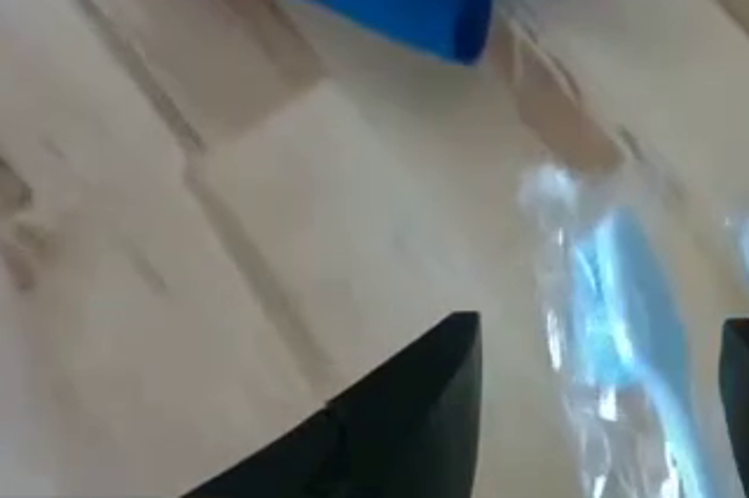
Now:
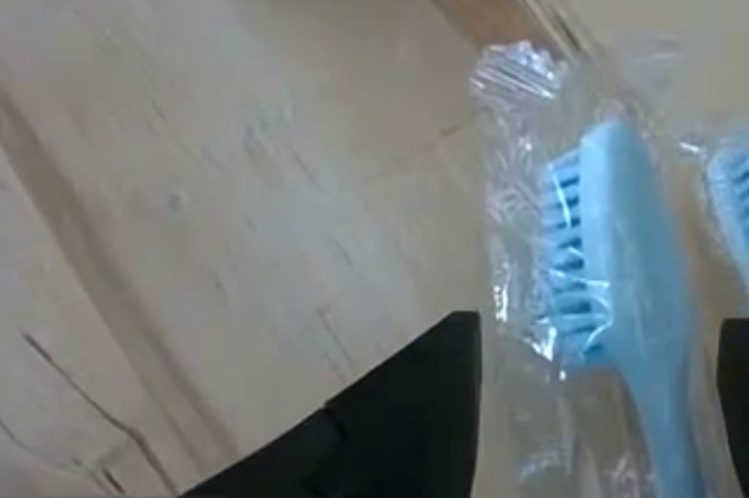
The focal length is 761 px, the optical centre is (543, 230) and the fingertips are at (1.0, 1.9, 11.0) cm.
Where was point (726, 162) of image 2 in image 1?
out of view
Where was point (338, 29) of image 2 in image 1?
[456, 153]
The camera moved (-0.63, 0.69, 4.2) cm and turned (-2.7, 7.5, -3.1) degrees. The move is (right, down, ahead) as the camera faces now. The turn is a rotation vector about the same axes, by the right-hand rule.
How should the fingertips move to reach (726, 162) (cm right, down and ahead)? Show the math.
In image 1: out of view, so can't triangulate
Depth by eye: about 12.9 cm
Right of the camera = (x - centre x) * depth / focal length = (726 - 543) * 12.9 / 761 = 3.1 cm
Down from the camera = (y - centre y) * depth / focal length = (162 - 230) * 12.9 / 761 = -1.2 cm
From the fingertips = (right, down, depth) - fingertips = (3.1, -1.2, 12.9) - (1.0, 1.9, 11.0) = (2.1, -3.1, 1.9) cm
Would closing now pinch that exact spot? no
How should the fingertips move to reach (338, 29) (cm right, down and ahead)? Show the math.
In image 1: (456, 153)
Lens distortion: small
Without the rotation = (456, 153) rotated by (2.7, -7.5, 3.1) degrees = (358, 107)
Disparity in y = 107 - 29 = 78 px
Pixels from centre = 107 - 230 = -123 px
Depth = (focal length * move down - pixels from centre * move ahead) / disparity = (761 * 0.69 - (-123) * 4.2) / 78 = (525.09 - (-516.6)) / 78 = 1041.69 / 78 = 13.4 cm
Right of the camera = (x - centre x) * depth / focal length = (338 - 543) * 13.4 / 761 = -3.6 cm
Down from the camera = (y - centre y) * depth / focal length = (29 - 230) * 13.4 / 761 = -3.5 cm
From the fingertips = (right, down, depth) - fingertips = (-3.6, -3.5, 13.4) - (1.0, 1.9, 11.0) = (-4.6, -5.4, 2.4) cm
Would closing now pinch that exact spot? no
